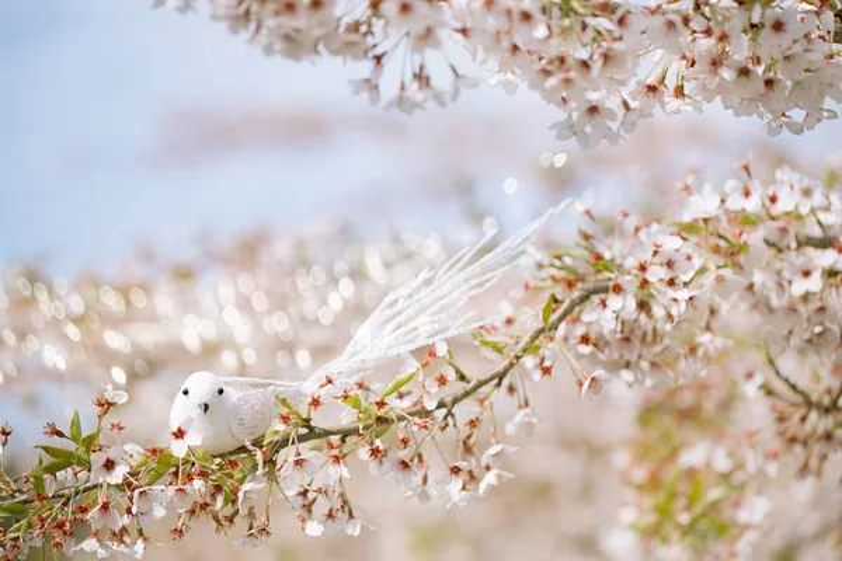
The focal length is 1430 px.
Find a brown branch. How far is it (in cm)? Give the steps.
Location: (465, 390)
Endpoints: (235, 452), (605, 292)
Span in pixels = sqrt((605 - 235)^2 + (452 - 292)^2) = 403 px
Actual span: about 26.0 cm
Distance from the camera = focal length * actual span / span in pixels = 1430 * 26.0 / 403 = 92.3 cm
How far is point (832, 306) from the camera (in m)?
0.993
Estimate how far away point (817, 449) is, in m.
1.136
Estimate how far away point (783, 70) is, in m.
0.848
